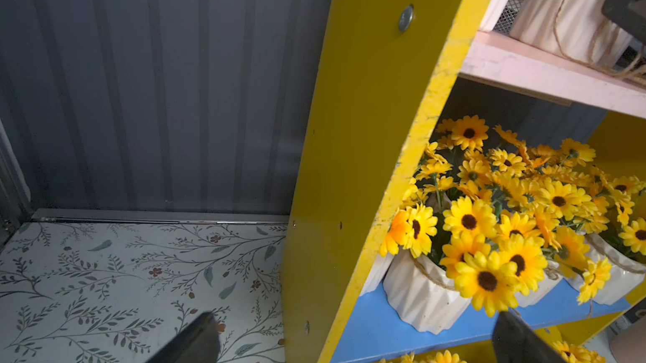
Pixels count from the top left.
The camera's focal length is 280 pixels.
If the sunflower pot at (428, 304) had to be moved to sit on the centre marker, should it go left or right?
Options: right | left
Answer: left
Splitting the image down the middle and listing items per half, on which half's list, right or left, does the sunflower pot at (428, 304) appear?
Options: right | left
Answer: right
